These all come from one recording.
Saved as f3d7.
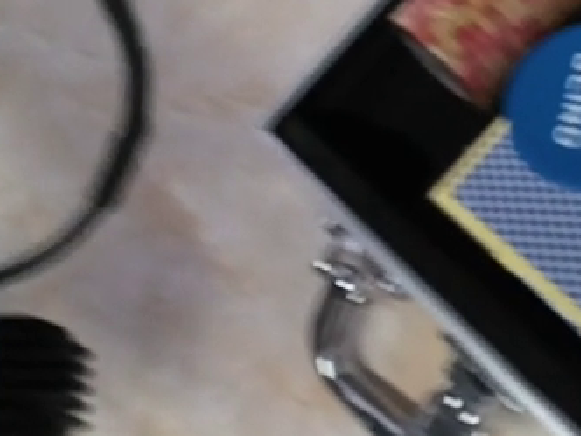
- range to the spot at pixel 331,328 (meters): 0.251
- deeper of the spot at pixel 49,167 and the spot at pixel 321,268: spot at pixel 49,167
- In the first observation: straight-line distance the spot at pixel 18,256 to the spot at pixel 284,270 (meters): 0.119
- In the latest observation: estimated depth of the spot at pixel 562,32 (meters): 0.235
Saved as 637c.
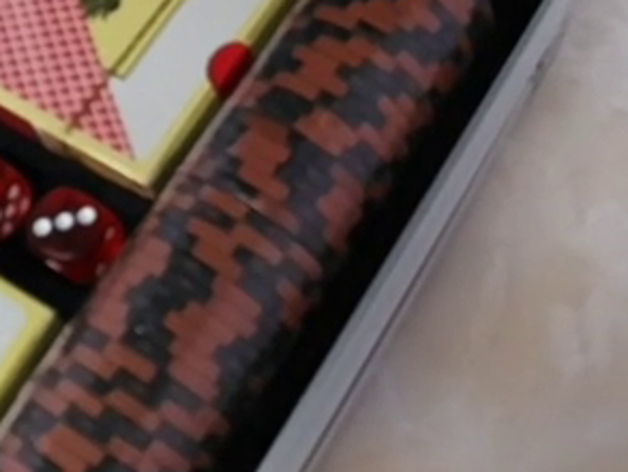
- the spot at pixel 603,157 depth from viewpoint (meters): 0.248
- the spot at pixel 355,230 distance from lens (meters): 0.210
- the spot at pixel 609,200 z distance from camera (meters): 0.243
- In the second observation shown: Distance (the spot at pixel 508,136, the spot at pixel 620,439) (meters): 0.074
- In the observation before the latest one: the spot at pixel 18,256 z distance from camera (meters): 0.343
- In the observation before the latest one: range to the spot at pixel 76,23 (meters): 0.373
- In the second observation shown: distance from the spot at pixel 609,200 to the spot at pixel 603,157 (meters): 0.011
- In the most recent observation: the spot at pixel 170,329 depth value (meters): 0.194
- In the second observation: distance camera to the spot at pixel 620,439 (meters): 0.223
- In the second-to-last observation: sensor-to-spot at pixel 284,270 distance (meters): 0.286
